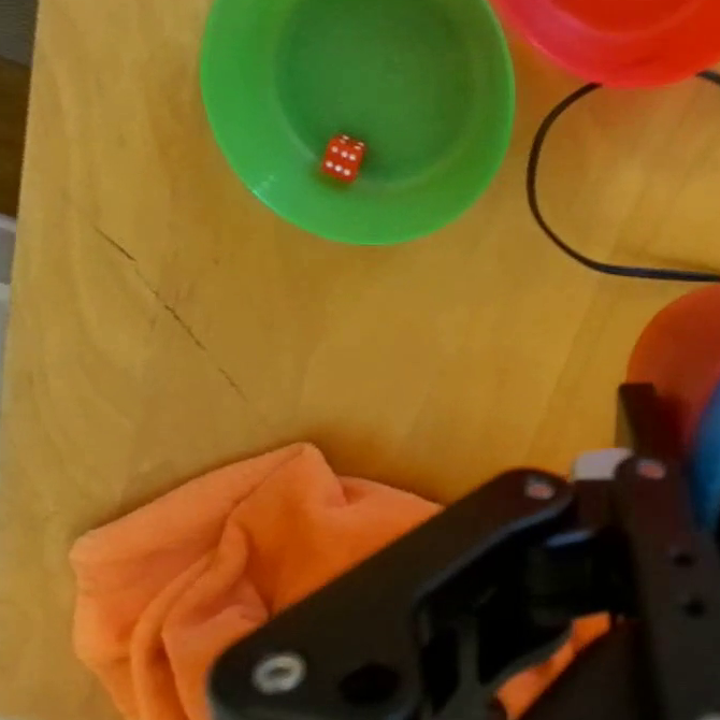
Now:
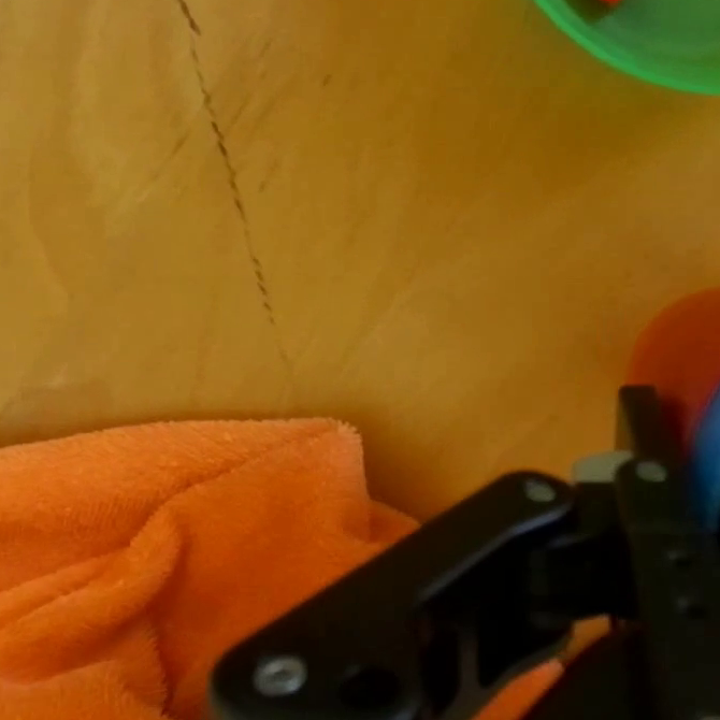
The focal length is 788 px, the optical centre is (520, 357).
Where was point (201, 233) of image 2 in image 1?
[186, 365]
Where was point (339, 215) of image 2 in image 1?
[257, 331]
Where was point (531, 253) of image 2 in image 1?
[374, 315]
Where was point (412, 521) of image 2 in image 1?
[369, 482]
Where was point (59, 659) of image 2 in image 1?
[207, 612]
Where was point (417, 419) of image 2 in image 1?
[351, 425]
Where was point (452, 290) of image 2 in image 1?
[339, 350]
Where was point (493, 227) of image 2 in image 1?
[347, 308]
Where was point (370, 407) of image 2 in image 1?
[321, 427]
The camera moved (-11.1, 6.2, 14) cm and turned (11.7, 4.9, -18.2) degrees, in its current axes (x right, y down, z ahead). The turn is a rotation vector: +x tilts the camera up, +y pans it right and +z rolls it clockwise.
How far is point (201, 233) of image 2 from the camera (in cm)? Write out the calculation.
Same point in image 1: (186, 365)
Lens distortion: small
With the camera's turn undone = (186, 365) rotated by (-11.7, -4.9, 18.2) degrees = (90, 407)
Shift in y = 407 - 233 = 174 px
Pixels from centre = 407 - 357 = 50 px
Depth = (focal length × move down - pixels from centre × move ahead) / shift = (788 × 6.2 - 50 × 14) / 174 = (4885.6 - 700) / 174 = 4185.6 / 174 = 24.1 cm
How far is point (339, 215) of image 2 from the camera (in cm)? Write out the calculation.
Same point in image 1: (257, 331)
Lens distortion: small
With the camera's turn undone = (257, 331) rotated by (-11.7, -4.9, 18.2) degrees = (176, 397)
Shift in y = 397 - 215 = 182 px
Pixels from centre = 397 - 357 = 40 px
Depth = (focal length × move down - pixels from centre × move ahead) / shift = (788 × 6.2 - 40 × 14) / 182 = (4885.6 - 560) / 182 = 4325.6 / 182 = 23.8 cm
